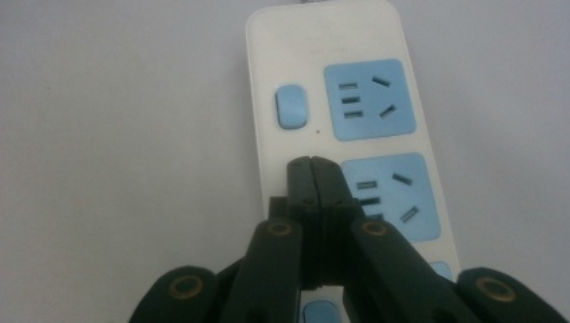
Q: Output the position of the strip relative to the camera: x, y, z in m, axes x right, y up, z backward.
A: (0.025, 0.025, -0.122)
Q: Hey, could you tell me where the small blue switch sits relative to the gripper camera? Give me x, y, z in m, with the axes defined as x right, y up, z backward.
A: (0.002, 0.023, -0.120)
